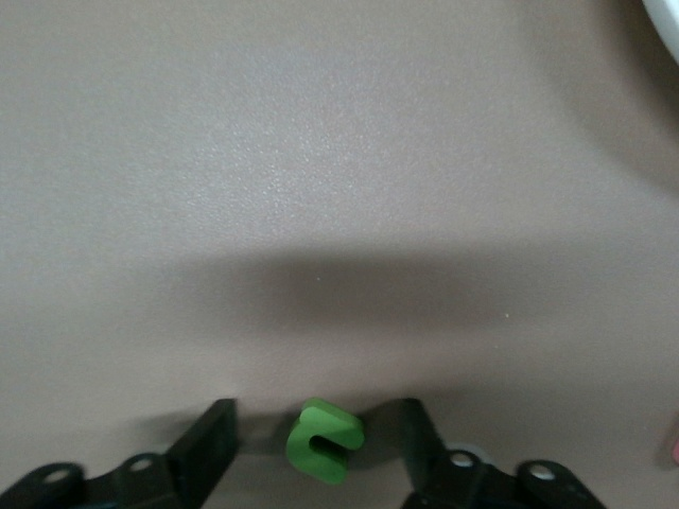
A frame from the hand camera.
### Estimate how far from the lens point (582, 221) is.
Approximately 5.7 inches.

### What's the camera's distance to point (435, 434)?
Approximately 5.0 inches.

### If you measured straight from point (361, 67) to point (435, 434) with a ruler, what would you get?
Approximately 4.8 inches.

### What depth would a depth sensor at the camera report for point (601, 182)?
Approximately 5.7 inches.

### What's the distance to point (281, 452) from the camera position?
Approximately 5.9 inches.

